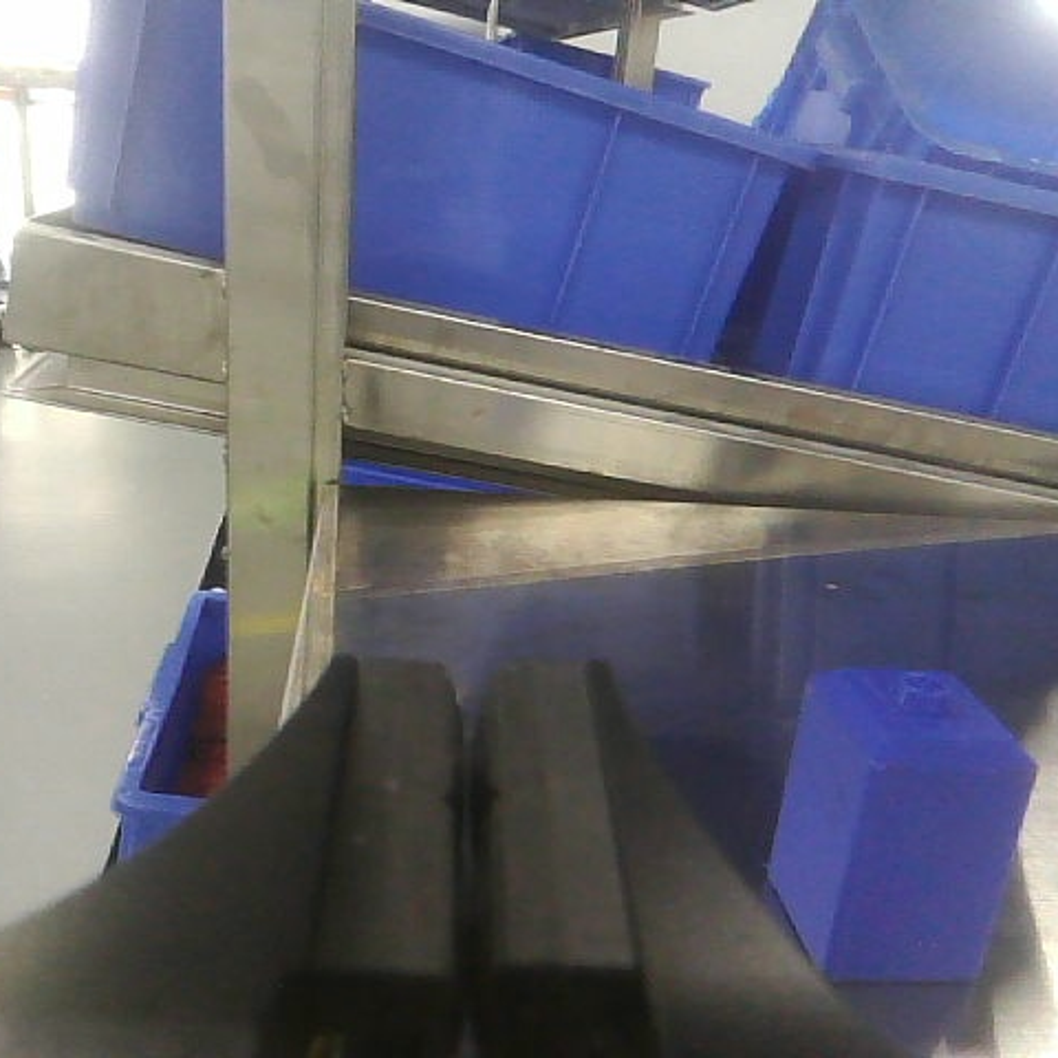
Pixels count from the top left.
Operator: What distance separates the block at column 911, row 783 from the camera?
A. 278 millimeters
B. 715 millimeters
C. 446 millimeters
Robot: A
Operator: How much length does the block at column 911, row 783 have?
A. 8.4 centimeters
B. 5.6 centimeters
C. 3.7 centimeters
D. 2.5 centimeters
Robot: A
